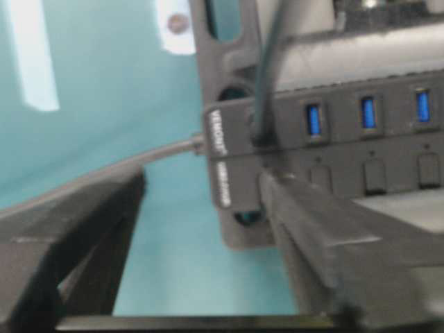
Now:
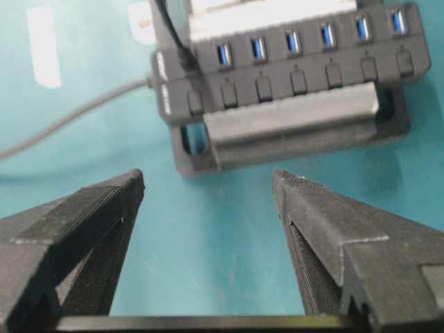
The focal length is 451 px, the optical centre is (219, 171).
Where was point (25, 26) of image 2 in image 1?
[6, 19]
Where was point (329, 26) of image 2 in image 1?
out of view
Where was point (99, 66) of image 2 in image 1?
[115, 87]
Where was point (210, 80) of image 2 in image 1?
[293, 159]
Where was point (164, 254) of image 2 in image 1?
out of view
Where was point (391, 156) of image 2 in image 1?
out of view
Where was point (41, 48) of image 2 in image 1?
[31, 53]
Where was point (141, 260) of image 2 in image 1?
out of view
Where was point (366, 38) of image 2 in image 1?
out of view
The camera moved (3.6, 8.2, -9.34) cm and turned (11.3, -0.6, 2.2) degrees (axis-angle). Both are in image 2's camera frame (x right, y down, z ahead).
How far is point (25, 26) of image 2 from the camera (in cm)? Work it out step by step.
Match in image 1: (6, 19)
Lens distortion: small
With the camera's turn undone = (6, 19) rotated by (-11.3, 0.6, -2.2) degrees = (17, 121)
Disparity in y = 121 - 26 = 95 px
Pixels from centre = 121 - 171 = -50 px
Depth = (focal length · move down - pixels from centre · move ahead) / disparity = (451 · 8.2 - (-50) · (-9.34)) / 95 = (3698.2 - 467) / 95 = 3231.2 / 95 = 34.0 cm
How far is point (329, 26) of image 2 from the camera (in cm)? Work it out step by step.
Match in image 1: out of view, so can't triangulate
Depth ≈ 26.4 cm
